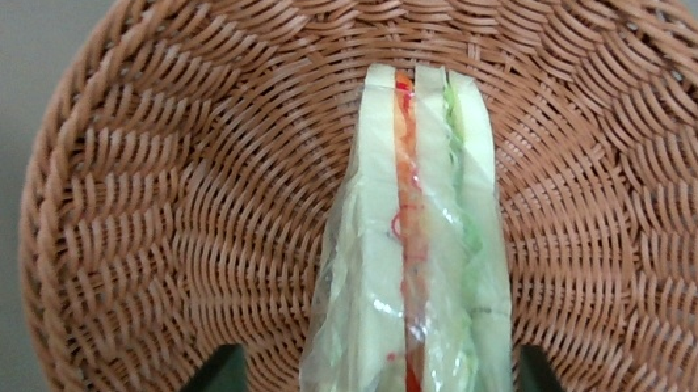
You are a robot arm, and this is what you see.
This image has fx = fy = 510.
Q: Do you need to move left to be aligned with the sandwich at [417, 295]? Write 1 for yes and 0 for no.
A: 0
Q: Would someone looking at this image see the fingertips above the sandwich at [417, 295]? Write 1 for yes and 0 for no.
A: 0
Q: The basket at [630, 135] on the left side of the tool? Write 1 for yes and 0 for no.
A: 0
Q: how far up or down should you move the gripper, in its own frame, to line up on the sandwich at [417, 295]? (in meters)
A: 0.028 meters up
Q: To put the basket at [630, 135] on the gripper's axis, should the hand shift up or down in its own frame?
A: up
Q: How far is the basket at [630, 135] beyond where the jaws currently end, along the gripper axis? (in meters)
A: 0.065 meters
